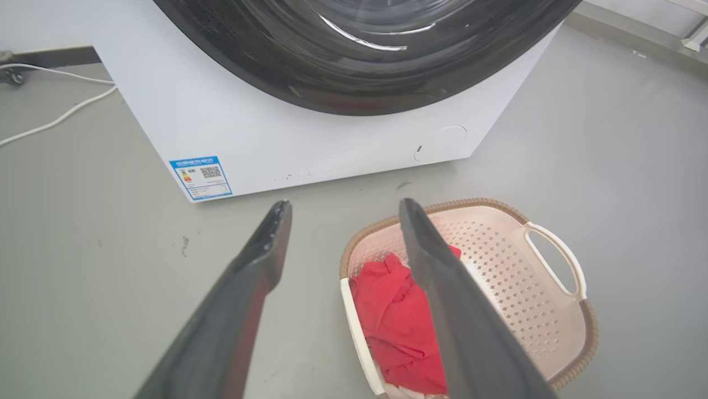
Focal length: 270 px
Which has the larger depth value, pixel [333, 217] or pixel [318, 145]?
pixel [333, 217]
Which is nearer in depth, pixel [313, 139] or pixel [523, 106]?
pixel [313, 139]
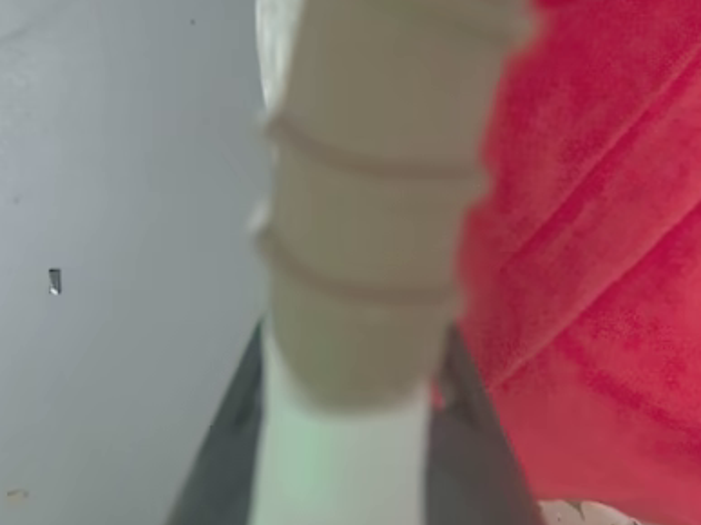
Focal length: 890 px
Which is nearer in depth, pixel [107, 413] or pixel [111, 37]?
pixel [111, 37]
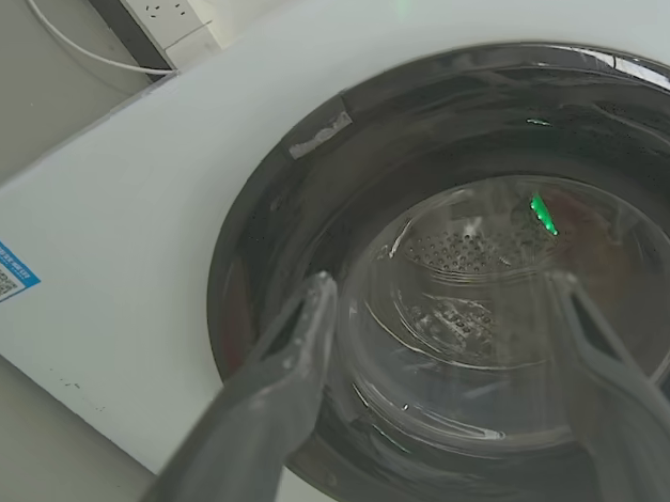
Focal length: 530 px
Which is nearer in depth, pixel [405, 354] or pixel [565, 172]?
pixel [565, 172]
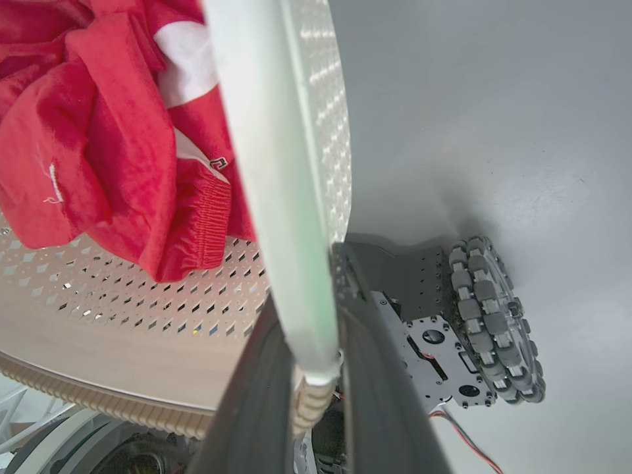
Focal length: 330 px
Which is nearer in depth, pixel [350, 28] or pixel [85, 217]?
pixel [85, 217]
